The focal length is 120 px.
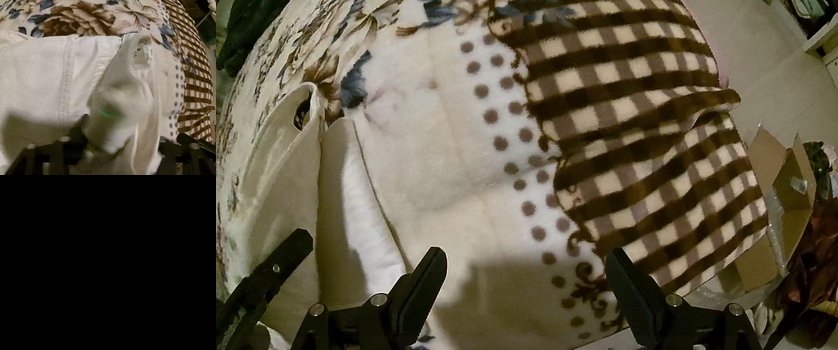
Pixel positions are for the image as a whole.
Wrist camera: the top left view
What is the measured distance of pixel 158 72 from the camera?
0.204m

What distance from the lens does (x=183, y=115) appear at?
0.706ft

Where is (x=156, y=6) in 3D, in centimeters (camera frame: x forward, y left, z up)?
(26.2, -13.9, 23.7)

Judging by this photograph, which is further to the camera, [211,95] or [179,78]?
[211,95]

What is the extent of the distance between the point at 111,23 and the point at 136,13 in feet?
0.273

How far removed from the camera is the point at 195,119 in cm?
22.5

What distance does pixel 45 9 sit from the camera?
0.182 meters

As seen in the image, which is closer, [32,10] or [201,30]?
[32,10]

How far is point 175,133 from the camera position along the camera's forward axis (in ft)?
0.666

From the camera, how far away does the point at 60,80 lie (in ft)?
0.520

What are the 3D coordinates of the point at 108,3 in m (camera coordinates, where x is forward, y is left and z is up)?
(0.219, 0.000, 0.192)

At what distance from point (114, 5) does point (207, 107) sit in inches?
14.64

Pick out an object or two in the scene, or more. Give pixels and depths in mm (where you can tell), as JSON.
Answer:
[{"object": "floral blanket", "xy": [80, 0], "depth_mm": 204}, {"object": "size tag", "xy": [139, 57]}]

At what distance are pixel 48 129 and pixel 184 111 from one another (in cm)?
26.6

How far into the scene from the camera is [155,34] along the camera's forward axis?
22.9cm

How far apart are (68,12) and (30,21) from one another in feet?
0.265

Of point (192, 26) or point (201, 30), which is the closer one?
point (192, 26)

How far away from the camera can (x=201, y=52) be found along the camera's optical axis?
0.274m
